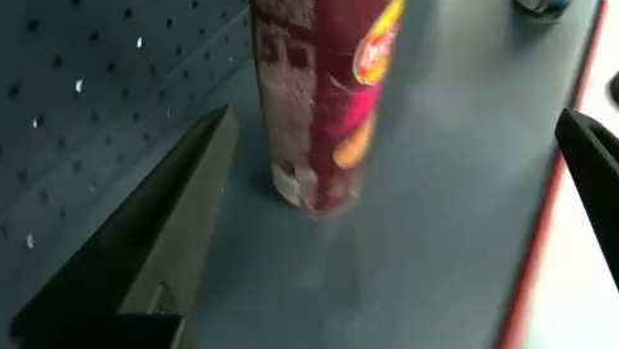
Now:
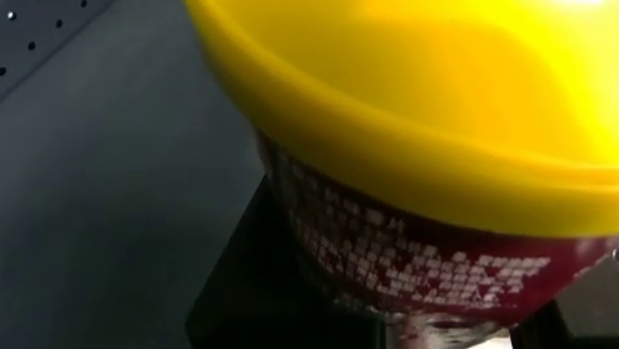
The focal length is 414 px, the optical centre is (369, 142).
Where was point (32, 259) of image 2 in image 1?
[232, 219]
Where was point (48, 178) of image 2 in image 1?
[240, 163]
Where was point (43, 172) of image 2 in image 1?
[237, 158]
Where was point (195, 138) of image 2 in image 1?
hidden
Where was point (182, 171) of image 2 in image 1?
hidden
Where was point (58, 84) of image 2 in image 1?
[244, 92]
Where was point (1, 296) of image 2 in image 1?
[215, 240]
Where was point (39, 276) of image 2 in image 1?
[237, 231]
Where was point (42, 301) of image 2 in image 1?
[239, 249]
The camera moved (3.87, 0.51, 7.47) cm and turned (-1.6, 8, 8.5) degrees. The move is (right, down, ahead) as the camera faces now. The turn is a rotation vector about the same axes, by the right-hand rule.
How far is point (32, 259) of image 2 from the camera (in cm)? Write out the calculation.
Match in image 1: (232, 219)
Lens distortion: small
With the camera's turn undone = (232, 219) rotated by (1.6, -8, -8.5) degrees = (179, 236)
Disparity in x = 179 - 32 = 147 px
Pixels from centre = 179 - 369 = -190 px
Depth = (focal length * move right - pixels from centre * move ahead) / disparity = (414 * 3.87 - (-190) * 7.47) / 147 = (1602.18 - (-1419.3)) / 147 = 3021.48 / 147 = 20.6 cm
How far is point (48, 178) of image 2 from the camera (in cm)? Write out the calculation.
Match in image 1: (240, 163)
Lens distortion: small
With the camera's turn undone = (240, 163) rotated by (1.6, -8, -8.5) degrees = (178, 177)
Disparity in x = 178 - 48 = 130 px
Pixels from centre = 178 - 369 = -191 px
Depth = (focal length * move right - pixels from centre * move ahead) / disparity = (414 * 3.87 - (-191) * 7.47) / 130 = (1602.18 - (-1426.77)) / 130 = 3028.95 / 130 = 23.3 cm
